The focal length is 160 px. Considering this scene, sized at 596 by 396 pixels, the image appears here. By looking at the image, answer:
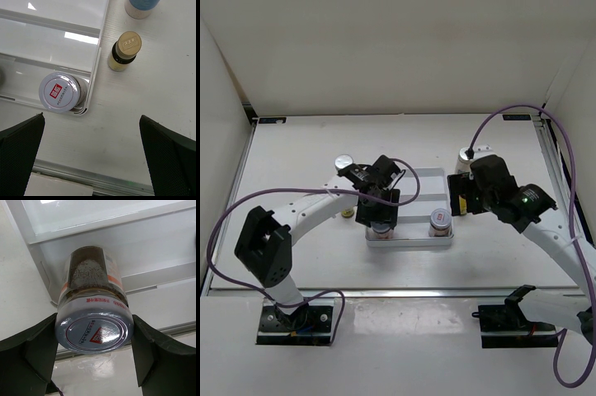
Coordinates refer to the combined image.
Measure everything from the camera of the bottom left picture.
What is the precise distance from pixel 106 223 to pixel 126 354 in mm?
261

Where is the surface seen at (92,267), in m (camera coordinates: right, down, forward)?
(-0.005, -0.027, 0.147)

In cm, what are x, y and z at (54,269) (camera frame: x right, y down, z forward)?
(-5.6, -3.7, 21.0)

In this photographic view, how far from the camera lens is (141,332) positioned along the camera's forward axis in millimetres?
102

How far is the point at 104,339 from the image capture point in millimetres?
126

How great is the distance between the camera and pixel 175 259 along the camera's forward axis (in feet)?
0.717

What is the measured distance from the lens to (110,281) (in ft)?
0.443

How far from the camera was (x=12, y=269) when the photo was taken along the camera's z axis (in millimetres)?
209

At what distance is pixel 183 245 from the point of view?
0.208 metres

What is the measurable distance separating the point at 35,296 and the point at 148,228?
17.8cm

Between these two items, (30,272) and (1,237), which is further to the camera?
(30,272)

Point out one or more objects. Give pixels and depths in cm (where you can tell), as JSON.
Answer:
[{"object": "white ribbed plastic tray", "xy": [165, 244], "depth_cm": 20.5}, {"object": "squat clear-walled jar", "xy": [91, 277]}]

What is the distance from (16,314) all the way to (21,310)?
10 millimetres

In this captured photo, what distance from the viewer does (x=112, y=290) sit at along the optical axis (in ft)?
0.412

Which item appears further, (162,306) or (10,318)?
(162,306)

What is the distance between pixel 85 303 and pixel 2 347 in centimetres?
5.5

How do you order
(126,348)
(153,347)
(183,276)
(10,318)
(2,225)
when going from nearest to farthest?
1. (153,347)
2. (2,225)
3. (183,276)
4. (10,318)
5. (126,348)

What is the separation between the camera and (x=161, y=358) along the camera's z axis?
69 mm
